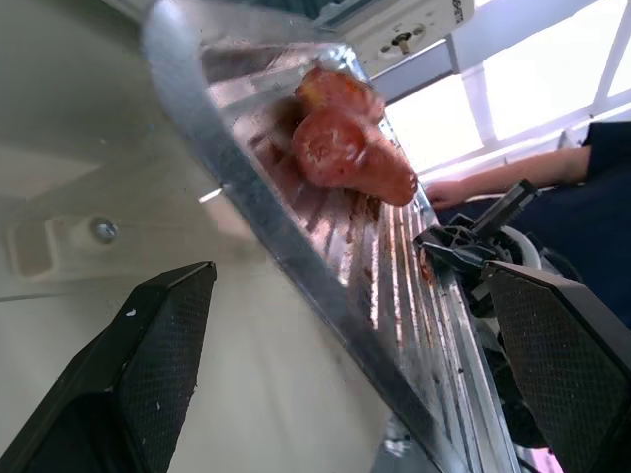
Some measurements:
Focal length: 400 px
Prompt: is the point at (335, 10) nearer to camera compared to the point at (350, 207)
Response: nope

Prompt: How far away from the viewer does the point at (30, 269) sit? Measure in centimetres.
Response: 14.0

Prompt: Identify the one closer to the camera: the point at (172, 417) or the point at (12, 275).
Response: point at (172, 417)

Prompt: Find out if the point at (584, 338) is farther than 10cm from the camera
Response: nope

